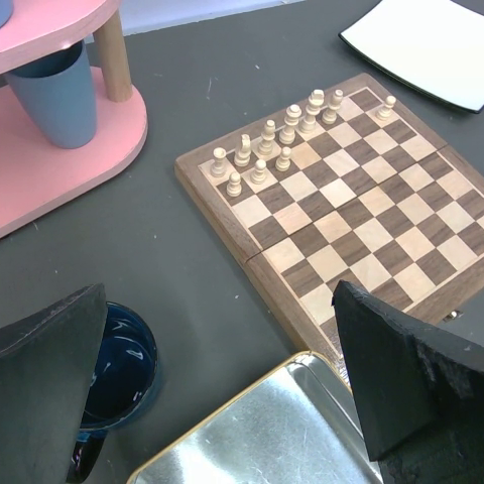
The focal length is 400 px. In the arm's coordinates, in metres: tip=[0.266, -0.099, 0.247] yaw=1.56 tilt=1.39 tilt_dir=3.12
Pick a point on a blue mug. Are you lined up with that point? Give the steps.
Blue mug: at (124, 387)
Where the gripper would land if it went straight down: (210, 393)
Offset right in the picture ≈ -0.076 m
Offset up in the picture ≈ 0.002 m
Picture right, in the arm's axes = (cos(yaw), sin(yaw)) = (cos(1.56), sin(1.56)) = (0.011, 1.000)
Picture up, in the arm's axes = (-sin(yaw), cos(yaw)) = (-1.000, 0.011)
Move = offset right * picture right + offset up * picture up = -0.076 * (0.011, 1.000) + 0.002 * (-1.000, 0.011) = (-0.003, -0.076) m
New position = tip + move = (0.266, -0.099) + (-0.003, -0.076) = (0.263, -0.175) m
Length of the move = sqrt((-0.003)^2 + (-0.076)^2) = 0.076 m
Lined up (within 0.02 m)? 0.076 >= 0.02, so no
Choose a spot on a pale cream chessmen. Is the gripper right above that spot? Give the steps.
Pale cream chessmen: at (317, 98)
Where the gripper would land if it went straight down: (210, 393)
Offset right in the picture ≈ 0.108 m
Offset up in the picture ≈ 0.284 m
Picture right, in the arm's axes = (cos(yaw), sin(yaw)) = (cos(1.56), sin(1.56)) = (0.011, 1.000)
Picture up, in the arm's axes = (-sin(yaw), cos(yaw)) = (-1.000, 0.011)
Move = offset right * picture right + offset up * picture up = 0.108 * (0.011, 1.000) + 0.284 * (-1.000, 0.011) = (-0.283, 0.111) m
New position = tip + move = (0.266, -0.099) + (-0.283, 0.111) = (-0.017, 0.012) m
Length of the move = sqrt((-0.283)^2 + 0.111^2) = 0.304 m
Lined up (within 0.02 m)? 0.304 >= 0.02, so no
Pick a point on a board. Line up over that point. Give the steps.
Board: at (377, 207)
Where the gripper would land if it went straight down: (210, 393)
Offset right in the picture ≈ 0.173 m
Offset up in the picture ≈ 0.182 m
Picture right, in the arm's axes = (cos(yaw), sin(yaw)) = (cos(1.56), sin(1.56)) = (0.011, 1.000)
Picture up, in the arm's axes = (-sin(yaw), cos(yaw)) = (-1.000, 0.011)
Move = offset right * picture right + offset up * picture up = 0.173 * (0.011, 1.000) + 0.182 * (-1.000, 0.011) = (-0.180, 0.175) m
New position = tip + move = (0.266, -0.099) + (-0.180, 0.175) = (0.086, 0.076) m
Length of the move = sqrt((-0.180)^2 + 0.175^2) = 0.251 m
Lined up before moving (within 0.02 m)? 0.251 >= 0.02, so no
